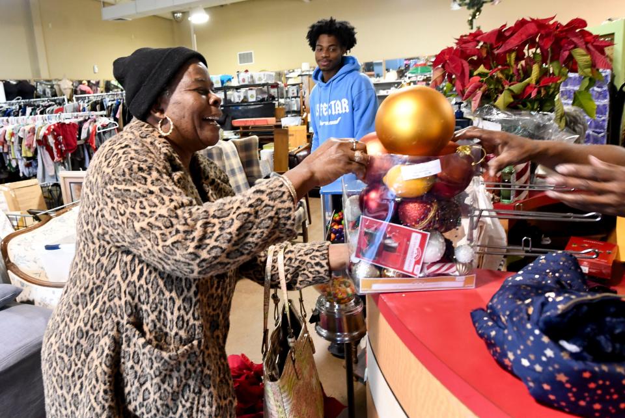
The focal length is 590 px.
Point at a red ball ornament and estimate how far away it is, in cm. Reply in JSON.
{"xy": [454, 173], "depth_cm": 108.3}
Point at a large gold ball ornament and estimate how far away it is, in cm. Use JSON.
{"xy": [415, 121], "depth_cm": 106.7}
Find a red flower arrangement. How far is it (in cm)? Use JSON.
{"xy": [524, 65], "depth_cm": 156.2}
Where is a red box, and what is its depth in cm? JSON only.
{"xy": [597, 262], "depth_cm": 130.0}
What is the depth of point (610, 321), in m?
0.799
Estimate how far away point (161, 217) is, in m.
1.060
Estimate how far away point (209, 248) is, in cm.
105.4
